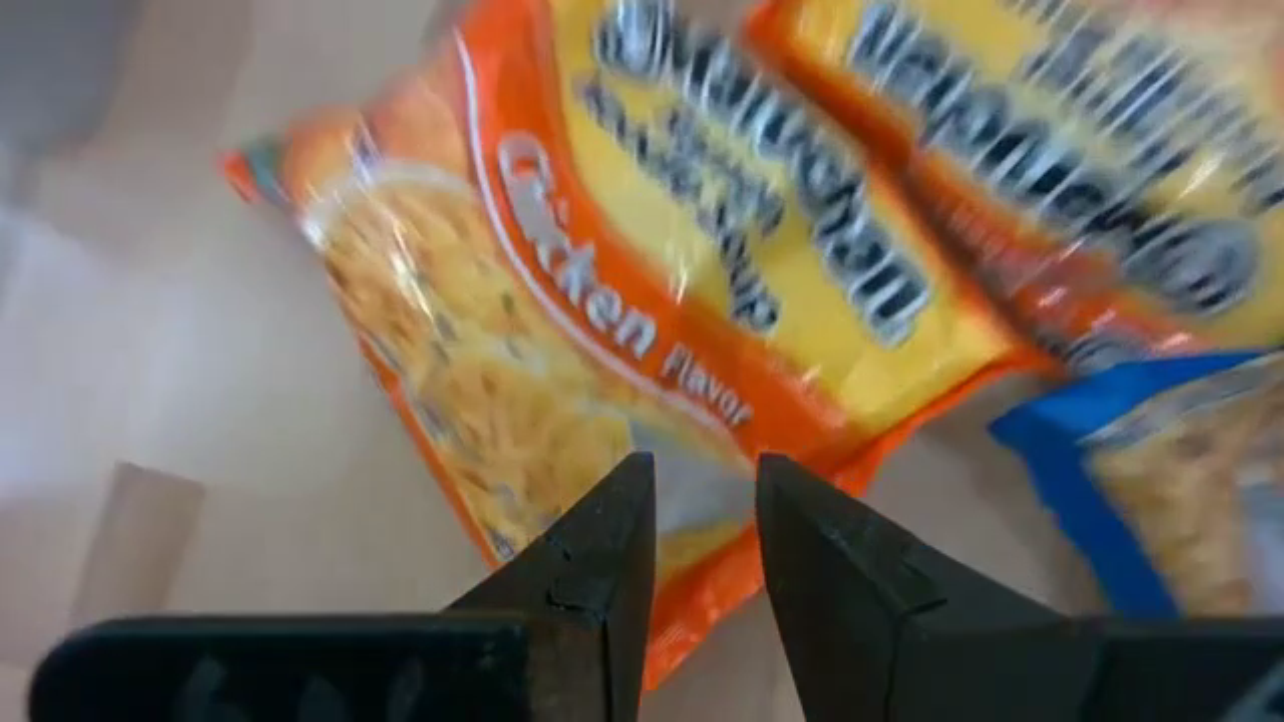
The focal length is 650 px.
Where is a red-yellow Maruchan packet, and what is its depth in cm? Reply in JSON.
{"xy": [638, 273], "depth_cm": 11.4}
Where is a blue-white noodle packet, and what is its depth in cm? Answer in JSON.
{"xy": [1148, 444], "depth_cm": 11.4}
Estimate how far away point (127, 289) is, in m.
0.159
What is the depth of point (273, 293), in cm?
15.8
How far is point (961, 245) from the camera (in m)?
0.129
